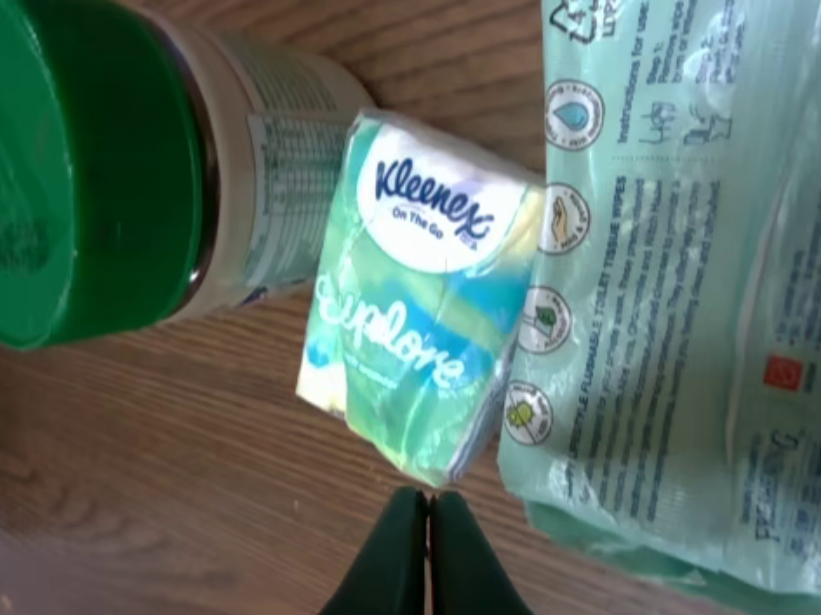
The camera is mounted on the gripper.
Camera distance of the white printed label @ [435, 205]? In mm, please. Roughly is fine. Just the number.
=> 117
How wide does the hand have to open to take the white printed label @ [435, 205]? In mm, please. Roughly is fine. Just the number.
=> 25
